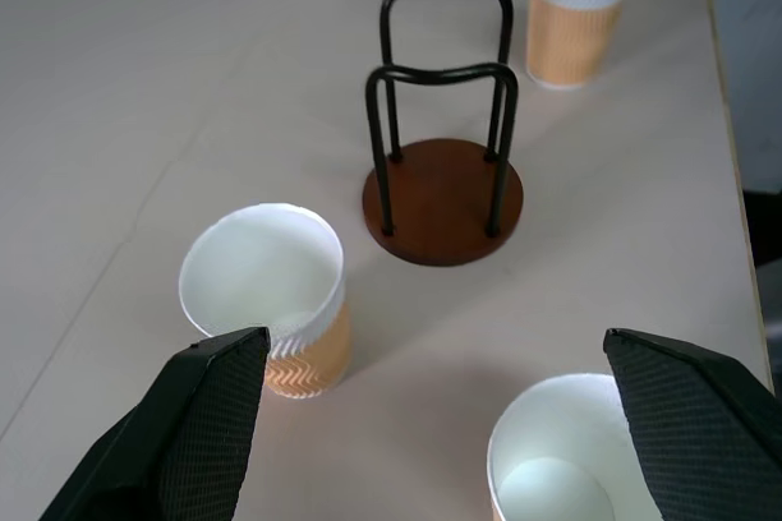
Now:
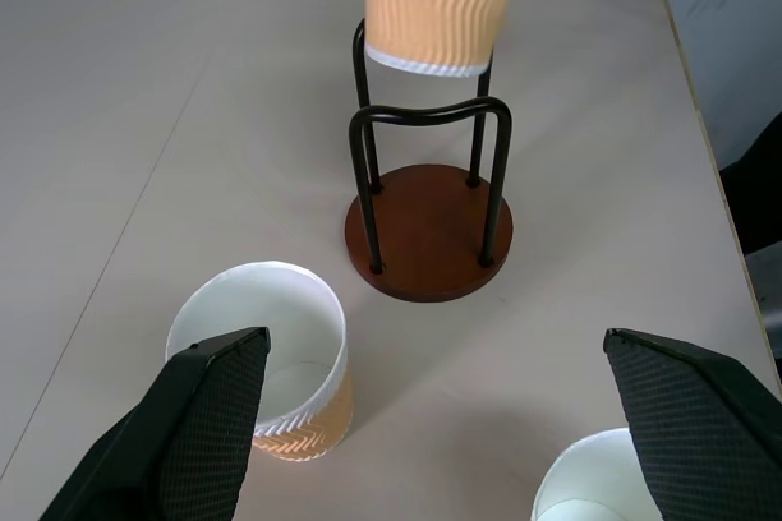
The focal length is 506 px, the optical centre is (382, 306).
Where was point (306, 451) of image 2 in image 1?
[300, 386]
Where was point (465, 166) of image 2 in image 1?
[484, 142]
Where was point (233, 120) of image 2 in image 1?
[269, 86]
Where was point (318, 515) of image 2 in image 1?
[307, 449]
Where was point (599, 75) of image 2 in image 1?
[628, 65]
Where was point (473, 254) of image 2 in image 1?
[481, 224]
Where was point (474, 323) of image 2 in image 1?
[475, 290]
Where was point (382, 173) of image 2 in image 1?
[404, 143]
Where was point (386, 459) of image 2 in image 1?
[376, 405]
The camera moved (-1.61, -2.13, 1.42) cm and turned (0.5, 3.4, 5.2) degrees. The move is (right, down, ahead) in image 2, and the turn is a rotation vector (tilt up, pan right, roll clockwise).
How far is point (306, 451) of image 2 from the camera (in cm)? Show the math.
In image 1: (300, 386)
Lens distortion: small
With the camera's turn undone = (300, 386) rotated by (-0.5, -3.4, -5.2) degrees = (277, 400)
Shift in y = 400 − 451 = -51 px
Pixels from centre = 400 − 306 = 94 px
Depth = (focal length × move down − pixels from centre × move ahead) ÷ shift = (506 × (-2.13) − 94 × 1.42) ÷ (-51) = (-1077.78 − 133.48) ÷ (-51) = -1211.26 ÷ (-51) = 23.8 cm
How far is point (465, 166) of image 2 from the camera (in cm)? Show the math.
In image 1: (484, 142)
Lens distortion: small
With the camera's turn undone = (484, 142) rotated by (-0.5, -3.4, -5.2) degrees = (438, 141)
Shift in x = 438 − 465 = -27 px
Pixels from centre = 438 − 382 = 56 px
Depth = (focal length × move right − pixels from centre × move ahead) ÷ shift = (506 × (-1.61) − 56 × 1.42) ÷ (-27) = (-814.66 − 79.52) ÷ (-27) = -894.18 ÷ (-27) = 33.1 cm
